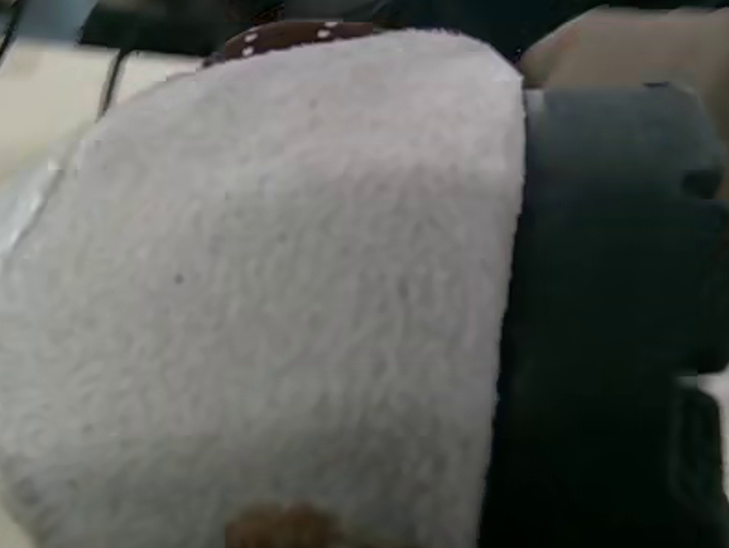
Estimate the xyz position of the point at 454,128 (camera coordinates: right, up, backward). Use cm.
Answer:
(0.8, 1.4, -6.9)

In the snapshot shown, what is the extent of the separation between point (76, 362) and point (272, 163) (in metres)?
0.03

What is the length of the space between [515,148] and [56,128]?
596 millimetres

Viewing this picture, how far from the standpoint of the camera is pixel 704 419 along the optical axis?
0.209 ft

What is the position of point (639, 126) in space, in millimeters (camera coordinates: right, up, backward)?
(28, 15, -74)

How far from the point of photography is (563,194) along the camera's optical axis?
69 millimetres

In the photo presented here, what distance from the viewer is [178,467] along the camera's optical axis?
0.06 metres

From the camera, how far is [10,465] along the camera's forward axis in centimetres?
6.1

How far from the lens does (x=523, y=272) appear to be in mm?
67

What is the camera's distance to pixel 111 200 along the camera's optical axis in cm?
6.6

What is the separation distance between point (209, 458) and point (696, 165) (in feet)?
0.17

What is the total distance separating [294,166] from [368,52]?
0.72 inches

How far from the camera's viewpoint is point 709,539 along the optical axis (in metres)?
0.06

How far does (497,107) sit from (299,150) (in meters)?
0.02

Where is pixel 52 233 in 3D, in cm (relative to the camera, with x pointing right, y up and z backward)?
(-2.9, 0.4, -6.6)

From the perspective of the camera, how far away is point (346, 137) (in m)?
0.07

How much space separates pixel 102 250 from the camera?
64 millimetres

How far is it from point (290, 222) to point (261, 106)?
0.56 inches
